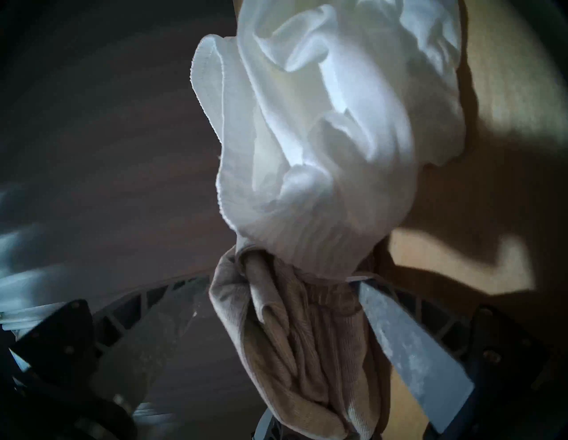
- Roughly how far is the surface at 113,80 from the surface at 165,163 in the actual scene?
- 35.5 cm.
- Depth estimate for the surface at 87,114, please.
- 65.0 cm.
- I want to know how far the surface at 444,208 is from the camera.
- 7.2 cm.
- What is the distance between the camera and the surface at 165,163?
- 81.1 cm.
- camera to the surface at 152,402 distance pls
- 147.1 cm.
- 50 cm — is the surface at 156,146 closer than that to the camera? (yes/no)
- No.
